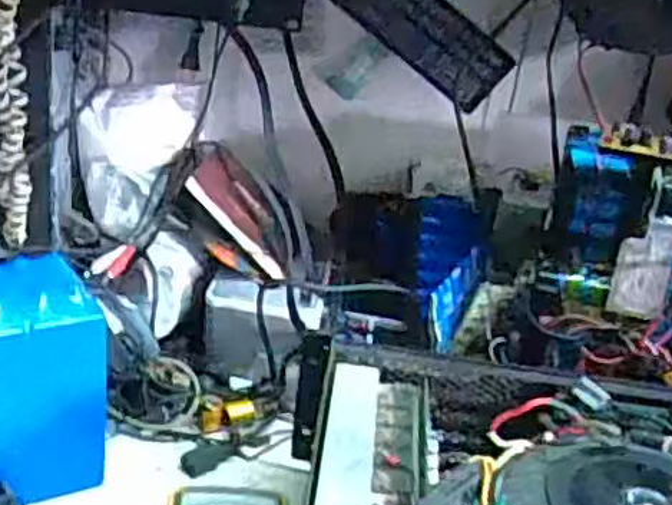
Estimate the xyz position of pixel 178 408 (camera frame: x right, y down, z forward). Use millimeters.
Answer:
(-142, 140, 780)

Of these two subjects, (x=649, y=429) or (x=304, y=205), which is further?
(x=304, y=205)

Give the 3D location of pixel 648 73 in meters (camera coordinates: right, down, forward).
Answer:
(0.308, -0.177, 0.881)

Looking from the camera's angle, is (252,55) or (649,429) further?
(252,55)

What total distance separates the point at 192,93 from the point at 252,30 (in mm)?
91

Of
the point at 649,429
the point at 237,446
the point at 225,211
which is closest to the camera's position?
the point at 649,429

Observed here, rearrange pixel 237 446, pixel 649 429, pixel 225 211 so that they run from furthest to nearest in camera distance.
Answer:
1. pixel 225 211
2. pixel 237 446
3. pixel 649 429

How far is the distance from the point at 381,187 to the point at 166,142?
225mm

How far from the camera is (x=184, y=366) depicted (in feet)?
2.696

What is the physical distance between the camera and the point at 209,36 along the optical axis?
889mm

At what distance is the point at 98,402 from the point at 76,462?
0.057 m

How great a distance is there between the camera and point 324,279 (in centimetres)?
86.7

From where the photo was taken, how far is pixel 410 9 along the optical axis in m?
0.908

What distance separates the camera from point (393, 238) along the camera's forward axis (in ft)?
2.812

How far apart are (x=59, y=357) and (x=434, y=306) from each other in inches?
12.77

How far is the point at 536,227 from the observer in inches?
29.86

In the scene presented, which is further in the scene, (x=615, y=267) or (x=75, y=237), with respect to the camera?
(x=75, y=237)

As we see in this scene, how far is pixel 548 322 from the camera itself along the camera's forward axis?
0.743 meters

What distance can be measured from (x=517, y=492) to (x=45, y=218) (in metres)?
0.502

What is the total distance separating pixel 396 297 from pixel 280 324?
4.65 inches

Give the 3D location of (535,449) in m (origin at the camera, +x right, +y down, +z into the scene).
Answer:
(0.138, 0.137, 0.621)

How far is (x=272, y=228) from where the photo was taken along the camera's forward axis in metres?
0.865

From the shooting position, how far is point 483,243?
798 mm
